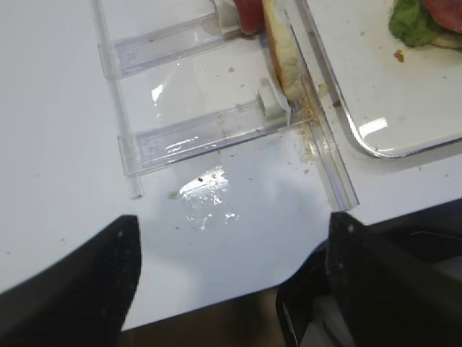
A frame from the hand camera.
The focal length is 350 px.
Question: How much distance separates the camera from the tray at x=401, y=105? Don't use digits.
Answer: thirty-one centimetres

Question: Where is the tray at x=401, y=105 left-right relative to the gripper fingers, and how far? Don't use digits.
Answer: right fifteen centimetres

